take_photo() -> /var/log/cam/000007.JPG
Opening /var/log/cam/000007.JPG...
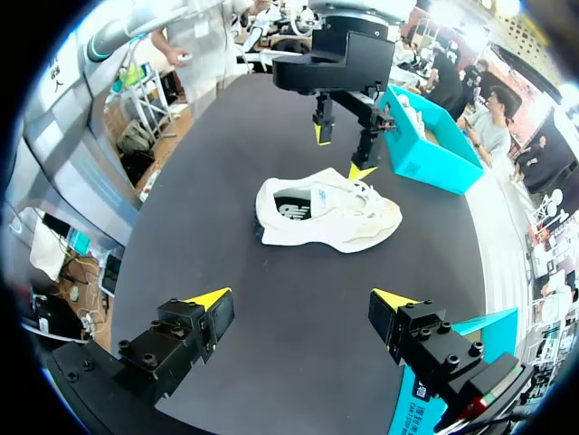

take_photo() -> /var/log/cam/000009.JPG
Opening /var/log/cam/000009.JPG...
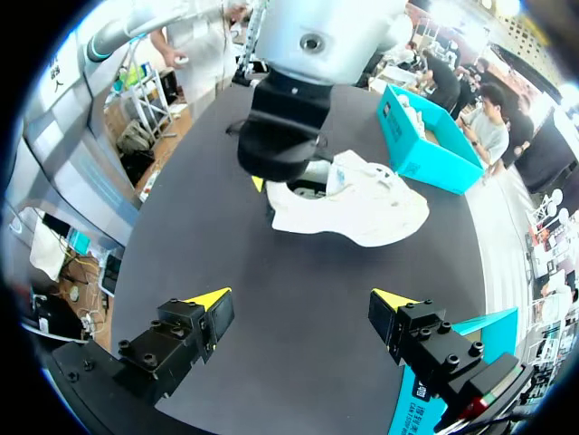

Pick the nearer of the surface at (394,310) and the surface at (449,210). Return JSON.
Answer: {"answer": "surface at (394,310)"}
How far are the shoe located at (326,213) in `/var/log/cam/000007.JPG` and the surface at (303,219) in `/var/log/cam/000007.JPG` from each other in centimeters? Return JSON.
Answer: {"answer_cm": 6.6}
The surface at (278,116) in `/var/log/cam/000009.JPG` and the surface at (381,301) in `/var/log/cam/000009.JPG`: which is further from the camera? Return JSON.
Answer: {"answer": "surface at (278,116) in `/var/log/cam/000009.JPG`"}
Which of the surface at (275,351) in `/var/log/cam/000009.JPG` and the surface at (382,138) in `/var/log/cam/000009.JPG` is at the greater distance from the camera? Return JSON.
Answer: {"answer": "surface at (382,138) in `/var/log/cam/000009.JPG`"}
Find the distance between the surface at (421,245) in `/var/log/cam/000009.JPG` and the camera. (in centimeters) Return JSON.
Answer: {"answer_cm": 38.8}
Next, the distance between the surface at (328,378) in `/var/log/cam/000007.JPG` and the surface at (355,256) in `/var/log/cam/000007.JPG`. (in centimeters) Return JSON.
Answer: {"answer_cm": 24.3}
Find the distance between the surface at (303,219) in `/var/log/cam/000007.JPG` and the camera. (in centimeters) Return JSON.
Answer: {"answer_cm": 34.1}
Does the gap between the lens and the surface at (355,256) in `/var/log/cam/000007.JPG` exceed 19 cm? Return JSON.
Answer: {"answer": true}
